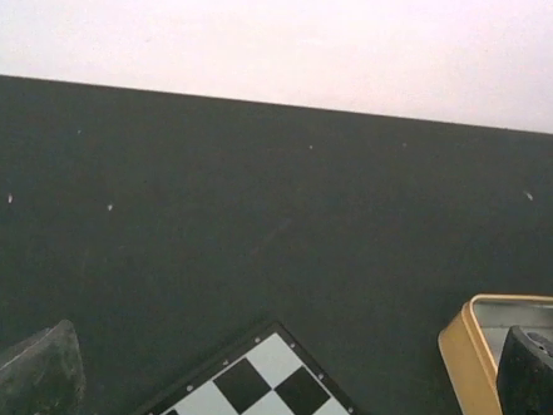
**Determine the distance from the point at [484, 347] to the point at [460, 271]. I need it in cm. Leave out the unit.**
14.3

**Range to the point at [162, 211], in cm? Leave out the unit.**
47.3

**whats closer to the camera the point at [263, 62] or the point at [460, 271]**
point at [460, 271]

